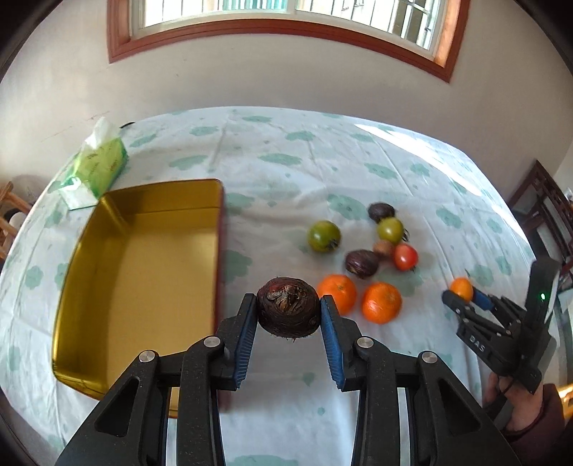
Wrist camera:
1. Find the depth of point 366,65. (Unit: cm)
63.8 centimetres
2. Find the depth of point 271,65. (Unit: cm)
63.9 centimetres
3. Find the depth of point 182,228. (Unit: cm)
24.7 centimetres
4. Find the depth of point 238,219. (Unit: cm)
26.5 centimetres
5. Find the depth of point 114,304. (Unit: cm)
17.9 centimetres
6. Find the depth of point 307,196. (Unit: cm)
29.9 centimetres
